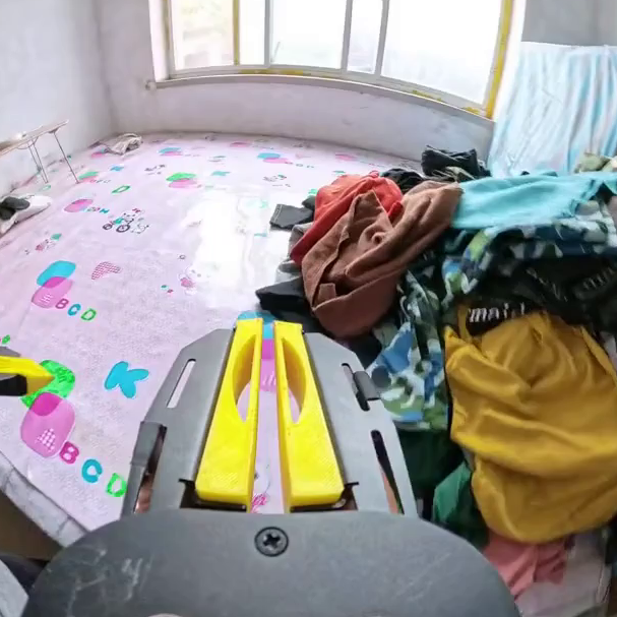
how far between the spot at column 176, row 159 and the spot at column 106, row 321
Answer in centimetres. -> Best guess: 126.4 cm.
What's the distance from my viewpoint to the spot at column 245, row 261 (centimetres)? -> About 79.6 cm from the camera.
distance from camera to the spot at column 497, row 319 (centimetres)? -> Its depth is about 38.7 cm.
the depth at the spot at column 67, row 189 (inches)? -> Close to 43.7 in.
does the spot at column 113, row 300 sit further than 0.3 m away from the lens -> yes
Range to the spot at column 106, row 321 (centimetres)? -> Its depth is about 58.0 cm.
